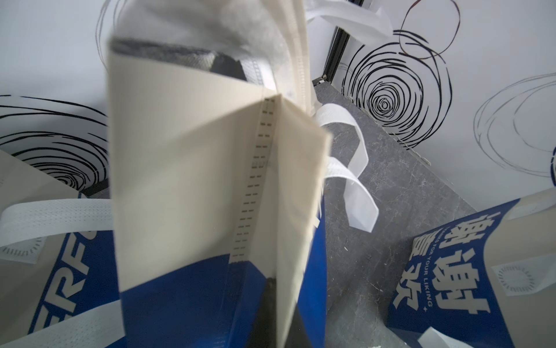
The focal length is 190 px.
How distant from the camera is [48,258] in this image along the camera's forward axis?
0.539 feet

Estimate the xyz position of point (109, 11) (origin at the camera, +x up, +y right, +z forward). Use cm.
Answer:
(21.2, -23.0, 26.7)

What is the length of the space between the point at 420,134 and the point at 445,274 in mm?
427

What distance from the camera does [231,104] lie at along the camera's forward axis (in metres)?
0.064

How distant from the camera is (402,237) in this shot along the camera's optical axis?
1.386 ft

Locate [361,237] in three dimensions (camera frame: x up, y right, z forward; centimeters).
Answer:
(-12.1, 18.1, 41.1)

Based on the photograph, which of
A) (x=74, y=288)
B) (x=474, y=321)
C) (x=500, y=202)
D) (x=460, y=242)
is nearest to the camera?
(x=74, y=288)

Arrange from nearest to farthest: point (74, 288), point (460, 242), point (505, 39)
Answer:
point (74, 288) → point (460, 242) → point (505, 39)

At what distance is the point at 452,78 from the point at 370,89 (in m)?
0.204

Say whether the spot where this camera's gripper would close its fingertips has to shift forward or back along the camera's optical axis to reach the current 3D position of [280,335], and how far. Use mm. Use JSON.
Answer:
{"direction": "back", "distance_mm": 34}

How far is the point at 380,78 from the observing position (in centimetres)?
57.8

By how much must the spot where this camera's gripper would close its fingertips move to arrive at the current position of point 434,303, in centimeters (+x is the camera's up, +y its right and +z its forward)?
(-11.2, 21.6, 16.8)

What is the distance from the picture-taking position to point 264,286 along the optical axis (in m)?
0.082

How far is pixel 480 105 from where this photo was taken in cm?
43.2

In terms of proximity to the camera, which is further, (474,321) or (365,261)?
(365,261)

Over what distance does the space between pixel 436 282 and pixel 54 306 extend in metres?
0.420

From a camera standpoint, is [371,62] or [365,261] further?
[371,62]

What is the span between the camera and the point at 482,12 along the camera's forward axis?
375mm

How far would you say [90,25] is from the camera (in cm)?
26.5

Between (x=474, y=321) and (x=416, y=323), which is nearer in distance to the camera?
(x=474, y=321)

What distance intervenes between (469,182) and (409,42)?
14.86 inches

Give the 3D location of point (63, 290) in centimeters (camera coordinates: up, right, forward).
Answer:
(-9.3, -18.4, 16.7)

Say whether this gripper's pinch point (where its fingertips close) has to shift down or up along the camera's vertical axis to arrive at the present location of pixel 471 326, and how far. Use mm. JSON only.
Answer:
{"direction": "down", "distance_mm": 103}

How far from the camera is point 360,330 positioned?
13.07 inches

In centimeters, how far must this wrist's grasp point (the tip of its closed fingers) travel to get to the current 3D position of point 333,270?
32.1

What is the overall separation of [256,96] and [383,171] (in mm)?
518
